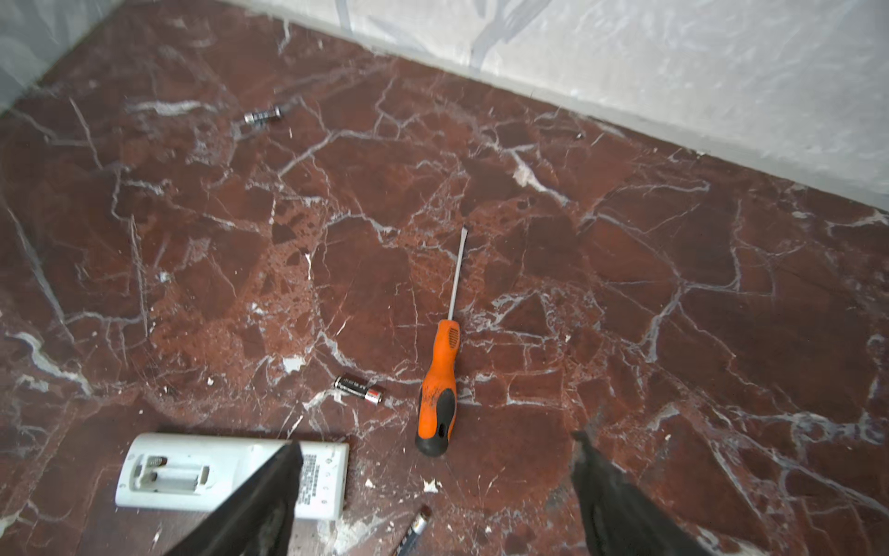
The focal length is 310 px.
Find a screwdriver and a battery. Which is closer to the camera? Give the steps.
Screwdriver: at (436, 413), depth ≈ 24.1 cm
Battery: at (347, 383), depth ≈ 27.4 cm
Compare the depths: 24.1 < 27.4
Closer to the camera: screwdriver
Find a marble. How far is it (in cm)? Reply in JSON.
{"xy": [674, 294], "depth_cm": 28.9}
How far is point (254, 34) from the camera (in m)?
0.440
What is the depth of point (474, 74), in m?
0.397
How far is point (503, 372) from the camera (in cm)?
27.7
